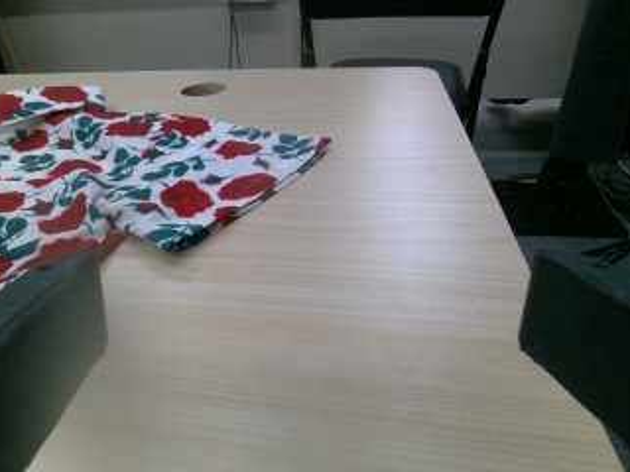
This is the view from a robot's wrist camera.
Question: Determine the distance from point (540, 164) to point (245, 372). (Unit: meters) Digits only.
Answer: 1.769

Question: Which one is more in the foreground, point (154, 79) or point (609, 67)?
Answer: point (154, 79)

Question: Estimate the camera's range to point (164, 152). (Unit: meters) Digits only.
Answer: 0.304

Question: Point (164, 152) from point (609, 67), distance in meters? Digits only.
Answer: 1.222

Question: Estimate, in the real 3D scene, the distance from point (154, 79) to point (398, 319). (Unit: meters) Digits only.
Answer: 0.451

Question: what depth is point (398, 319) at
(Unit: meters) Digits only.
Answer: 0.179

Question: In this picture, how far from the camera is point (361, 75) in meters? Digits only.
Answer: 0.485

